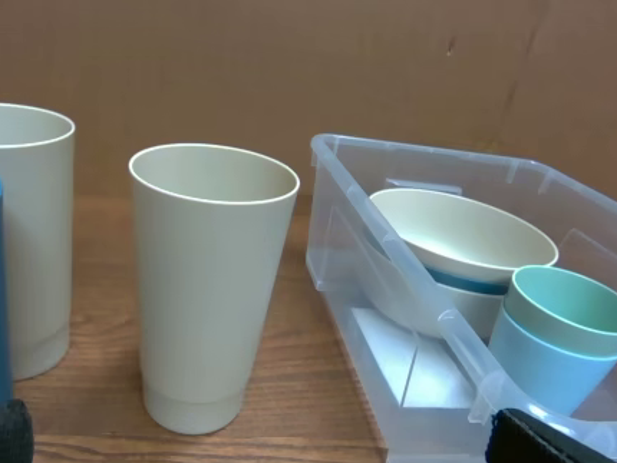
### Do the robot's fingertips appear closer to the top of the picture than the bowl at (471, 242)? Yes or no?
No

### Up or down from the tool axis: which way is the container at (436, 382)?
Down

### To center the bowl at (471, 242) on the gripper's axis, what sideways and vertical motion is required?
Right by 0.215 m, down by 0.125 m

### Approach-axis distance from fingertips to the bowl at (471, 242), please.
0.371 m

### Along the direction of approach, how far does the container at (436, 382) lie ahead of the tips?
0.121 m

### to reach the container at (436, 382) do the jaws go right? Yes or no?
Yes

